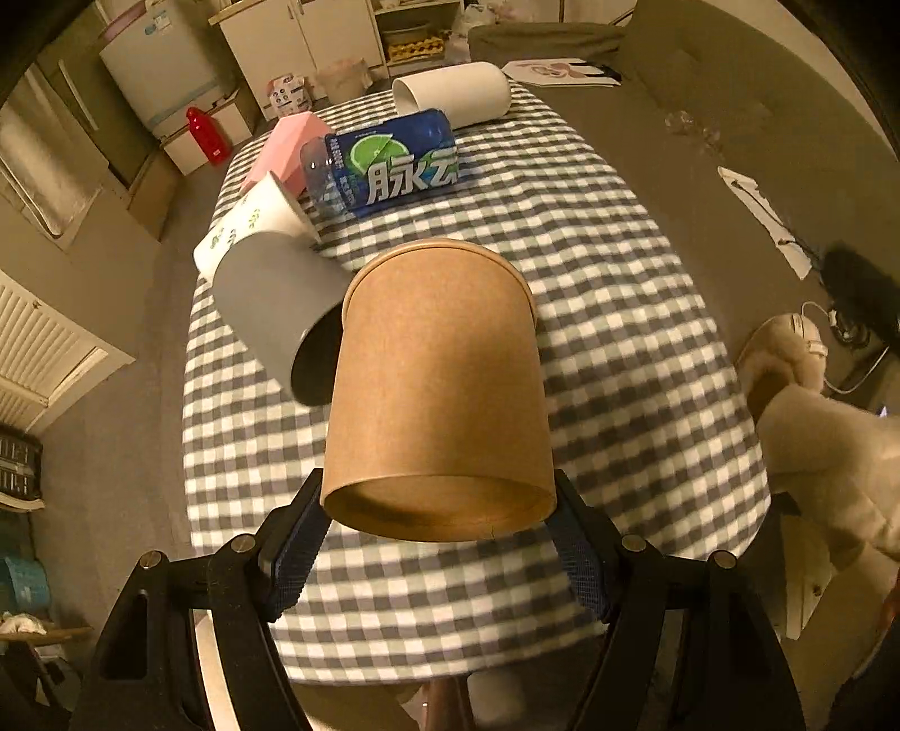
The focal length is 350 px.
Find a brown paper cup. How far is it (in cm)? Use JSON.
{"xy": [439, 442], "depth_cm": 7.8}
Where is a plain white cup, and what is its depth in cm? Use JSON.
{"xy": [470, 92], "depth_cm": 23.2}
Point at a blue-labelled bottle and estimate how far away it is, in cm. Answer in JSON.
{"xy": [360, 171], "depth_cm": 20.0}
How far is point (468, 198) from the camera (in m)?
0.243
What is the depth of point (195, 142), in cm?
113.3
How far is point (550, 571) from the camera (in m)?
0.153
